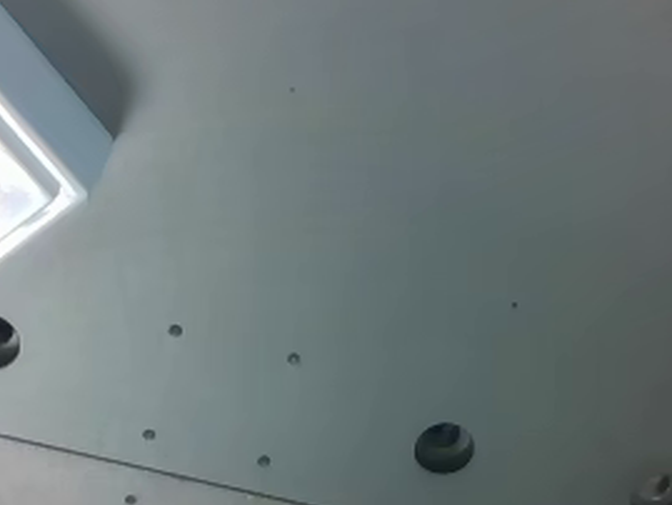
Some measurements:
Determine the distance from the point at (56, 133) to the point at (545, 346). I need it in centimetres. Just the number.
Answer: 15.9
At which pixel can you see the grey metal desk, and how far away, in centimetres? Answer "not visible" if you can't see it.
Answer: (508, 148), 42.7 centimeters
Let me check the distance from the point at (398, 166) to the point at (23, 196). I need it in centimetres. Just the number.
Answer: 10.9
